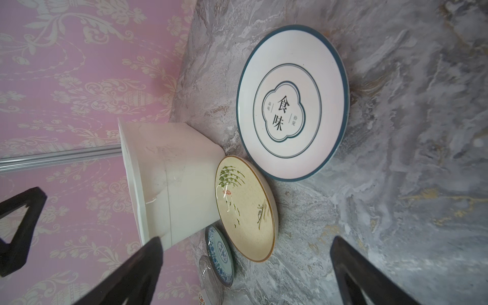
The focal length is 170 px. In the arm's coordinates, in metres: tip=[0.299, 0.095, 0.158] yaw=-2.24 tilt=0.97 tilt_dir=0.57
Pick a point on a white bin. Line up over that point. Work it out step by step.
White bin: pixel (171, 159)
Where the gripper would land: (356, 182)
Offset right in the picture ≈ -0.255 m
Offset up in the picture ≈ -0.011 m (measured parallel to the ground, though from here the point appears above the landing spot)
Picture right, in the arm's axes = (cos(yaw), sin(yaw)) = (cos(-2.24), sin(-2.24)) = (-0.620, -0.784)
Picture up, in the arm's axes = (-sin(yaw), cos(yaw)) = (0.784, -0.620)
Move = offset right × picture right + offset up × picture up = -0.255 × (-0.620, -0.784) + (-0.011) × (0.784, -0.620) = (0.149, 0.207) m
Target = tip + move = (0.299, 0.095) + (0.149, 0.207) = (0.448, 0.302) m
Length of the move = √(0.149² + 0.207²) = 0.255 m
Lined up already (within 0.02 m)? 0.255 ≥ 0.02, so no
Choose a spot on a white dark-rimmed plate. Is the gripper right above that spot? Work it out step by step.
White dark-rimmed plate: pixel (292, 103)
Where the gripper would land: (356, 182)
Offset right in the picture ≈ -0.079 m
Offset up in the picture ≈ 0.078 m
Picture right, in the arm's axes = (cos(yaw), sin(yaw)) = (cos(-2.24), sin(-2.24)) = (-0.620, -0.784)
Picture up, in the arm's axes = (-sin(yaw), cos(yaw)) = (0.784, -0.620)
Move = offset right × picture right + offset up × picture up = -0.079 × (-0.620, -0.784) + 0.078 × (0.784, -0.620) = (0.110, 0.014) m
Target = tip + move = (0.299, 0.095) + (0.110, 0.014) = (0.409, 0.109) m
Length of the move = √(0.110² + 0.014²) = 0.111 m
Lined up (within 0.02 m)? 0.111 ≥ 0.02, so no
